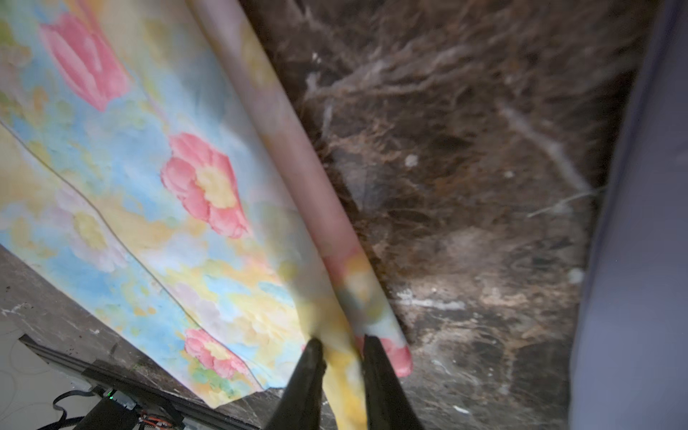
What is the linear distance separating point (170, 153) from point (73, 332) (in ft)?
1.354

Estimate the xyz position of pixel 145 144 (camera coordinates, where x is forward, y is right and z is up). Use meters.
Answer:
(0.092, -0.075, 0.025)

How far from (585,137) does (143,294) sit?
20.7cm

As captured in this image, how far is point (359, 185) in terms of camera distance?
90 mm

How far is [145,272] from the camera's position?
13.1 cm

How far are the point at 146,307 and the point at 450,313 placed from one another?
0.173 meters

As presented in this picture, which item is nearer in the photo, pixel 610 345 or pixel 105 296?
pixel 610 345

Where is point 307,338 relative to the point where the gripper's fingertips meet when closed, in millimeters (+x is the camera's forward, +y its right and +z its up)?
(3, -14, 4)

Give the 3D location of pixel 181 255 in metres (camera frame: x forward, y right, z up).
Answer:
(0.116, -0.077, -0.019)

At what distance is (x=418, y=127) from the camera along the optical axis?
74 millimetres

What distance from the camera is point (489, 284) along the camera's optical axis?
93mm

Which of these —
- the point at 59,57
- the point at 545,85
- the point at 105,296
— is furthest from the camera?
the point at 105,296

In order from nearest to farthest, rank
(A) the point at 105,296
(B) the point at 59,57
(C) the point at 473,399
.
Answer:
(B) the point at 59,57
(C) the point at 473,399
(A) the point at 105,296

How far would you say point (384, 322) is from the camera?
109mm

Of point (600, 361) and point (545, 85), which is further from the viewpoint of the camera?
point (600, 361)

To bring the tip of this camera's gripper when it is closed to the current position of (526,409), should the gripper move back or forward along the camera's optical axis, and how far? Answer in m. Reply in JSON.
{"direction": "forward", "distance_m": 0.026}

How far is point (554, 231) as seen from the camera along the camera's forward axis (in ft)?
0.251

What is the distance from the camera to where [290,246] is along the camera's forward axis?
0.091 metres

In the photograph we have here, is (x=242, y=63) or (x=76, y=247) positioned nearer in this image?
(x=242, y=63)

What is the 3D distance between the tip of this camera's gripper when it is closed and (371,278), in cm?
2.9

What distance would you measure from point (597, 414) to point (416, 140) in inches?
5.47

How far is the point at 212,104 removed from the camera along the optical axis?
0.077 meters

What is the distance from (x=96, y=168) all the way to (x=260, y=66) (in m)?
0.089

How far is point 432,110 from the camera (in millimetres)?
71

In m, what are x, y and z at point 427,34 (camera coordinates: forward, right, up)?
(0.063, 0.022, 0.044)

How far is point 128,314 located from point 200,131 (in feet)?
0.473

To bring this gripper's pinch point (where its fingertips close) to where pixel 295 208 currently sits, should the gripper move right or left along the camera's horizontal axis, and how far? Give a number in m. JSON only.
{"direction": "left", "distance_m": 0.018}
